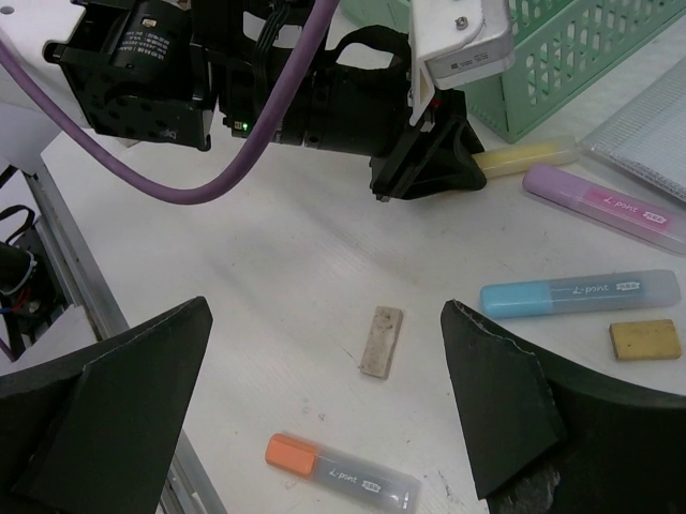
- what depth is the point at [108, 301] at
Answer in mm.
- Roughly 510 mm.
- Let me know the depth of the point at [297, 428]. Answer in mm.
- Roughly 333 mm.
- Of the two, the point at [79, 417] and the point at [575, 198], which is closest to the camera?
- The point at [79, 417].
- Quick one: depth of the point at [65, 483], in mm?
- Roughly 74 mm.
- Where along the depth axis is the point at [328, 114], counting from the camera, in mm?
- Roughly 250 mm.
